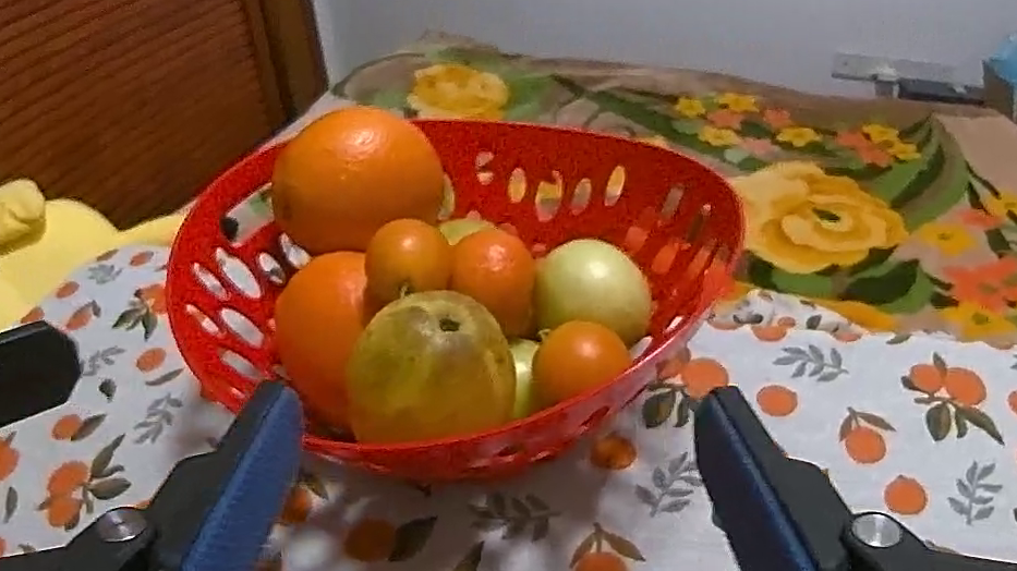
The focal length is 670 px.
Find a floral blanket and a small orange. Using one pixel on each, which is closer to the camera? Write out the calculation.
Floral blanket: pixel (906, 218), depth ≈ 86.5 cm
Small orange: pixel (579, 356), depth ≈ 23.8 cm
Depths: 23.8 < 86.5
Closer: small orange
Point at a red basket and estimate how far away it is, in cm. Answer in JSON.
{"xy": [548, 184], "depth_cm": 38.2}
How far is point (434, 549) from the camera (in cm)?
24.8
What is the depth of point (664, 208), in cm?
32.4
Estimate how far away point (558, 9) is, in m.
2.142
